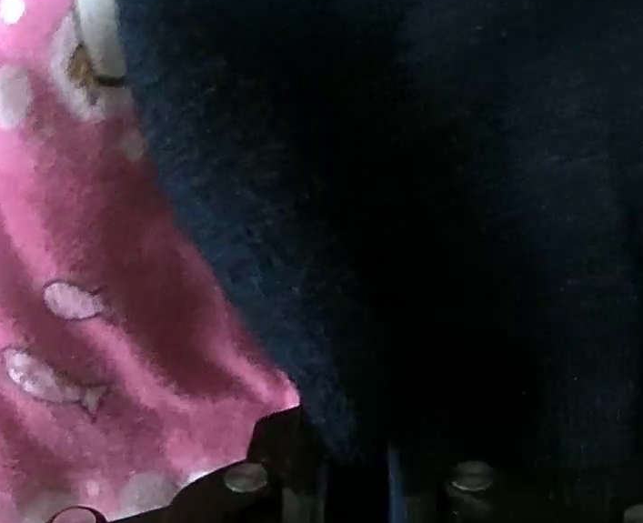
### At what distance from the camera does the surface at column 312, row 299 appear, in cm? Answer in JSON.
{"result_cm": 10.8}

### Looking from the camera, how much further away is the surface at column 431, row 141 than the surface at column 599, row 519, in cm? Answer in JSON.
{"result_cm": 5.5}

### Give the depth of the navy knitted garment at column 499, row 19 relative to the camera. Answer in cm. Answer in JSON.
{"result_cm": 12.0}

